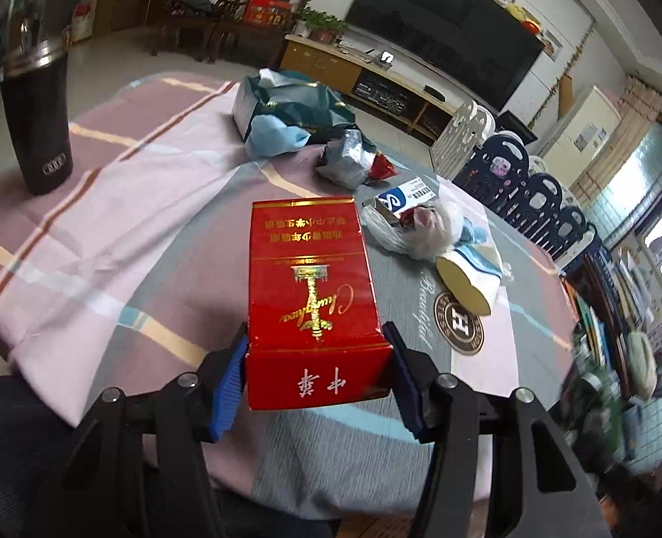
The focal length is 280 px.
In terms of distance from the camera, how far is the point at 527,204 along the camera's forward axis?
4.582 ft

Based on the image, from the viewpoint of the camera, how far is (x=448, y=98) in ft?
6.805

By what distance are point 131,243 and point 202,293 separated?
6.8 cm

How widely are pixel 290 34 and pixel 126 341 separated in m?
2.362

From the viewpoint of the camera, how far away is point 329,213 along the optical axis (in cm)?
13.9

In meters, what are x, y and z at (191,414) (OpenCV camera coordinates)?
(-0.039, 0.043, 0.064)

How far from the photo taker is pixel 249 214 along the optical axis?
0.250 metres

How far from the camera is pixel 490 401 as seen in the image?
2.83 inches

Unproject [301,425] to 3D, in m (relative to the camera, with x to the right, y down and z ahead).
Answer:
(-0.019, 0.106, 0.163)

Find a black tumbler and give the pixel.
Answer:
[36, 123]

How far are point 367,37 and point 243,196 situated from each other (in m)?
2.528

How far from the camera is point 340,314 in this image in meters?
0.110

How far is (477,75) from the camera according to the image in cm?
179.6

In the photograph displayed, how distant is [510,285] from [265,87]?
47.4 cm

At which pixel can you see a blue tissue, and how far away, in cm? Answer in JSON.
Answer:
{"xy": [274, 139], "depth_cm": 26.2}

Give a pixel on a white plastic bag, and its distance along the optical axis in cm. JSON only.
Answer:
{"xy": [422, 235], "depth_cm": 28.1}

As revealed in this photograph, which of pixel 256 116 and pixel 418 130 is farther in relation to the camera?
pixel 418 130

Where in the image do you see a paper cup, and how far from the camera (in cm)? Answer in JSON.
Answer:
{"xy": [471, 276], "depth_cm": 29.0}

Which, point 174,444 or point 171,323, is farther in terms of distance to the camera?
point 171,323

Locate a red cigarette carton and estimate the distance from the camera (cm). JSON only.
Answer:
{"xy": [312, 303], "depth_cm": 11.2}

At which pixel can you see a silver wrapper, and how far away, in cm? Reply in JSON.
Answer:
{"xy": [348, 159], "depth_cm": 29.6}

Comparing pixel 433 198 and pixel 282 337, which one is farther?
pixel 433 198

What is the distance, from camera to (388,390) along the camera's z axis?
10.2cm
